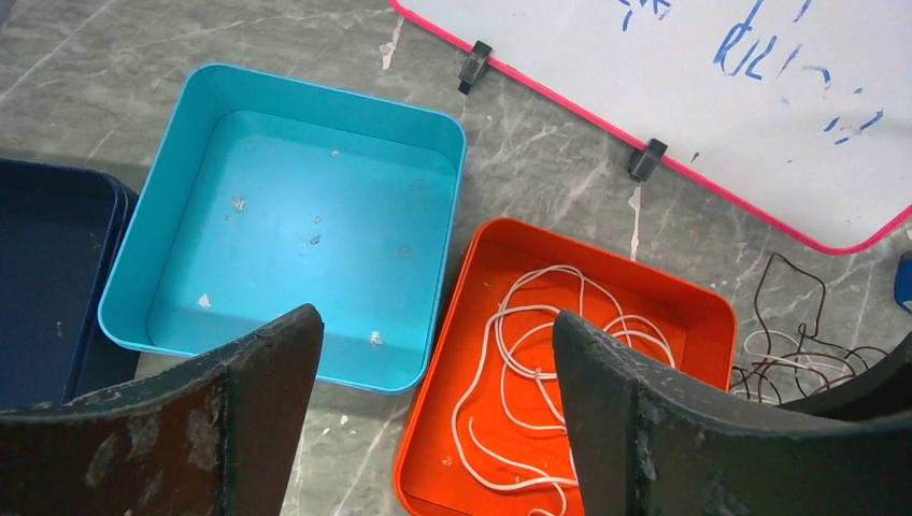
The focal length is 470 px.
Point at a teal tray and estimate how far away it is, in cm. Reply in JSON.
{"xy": [296, 210], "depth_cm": 33.5}
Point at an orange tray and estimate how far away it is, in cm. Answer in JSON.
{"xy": [514, 247], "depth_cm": 34.8}
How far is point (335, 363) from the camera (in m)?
0.31
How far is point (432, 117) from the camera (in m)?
0.31
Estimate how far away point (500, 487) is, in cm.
29.9
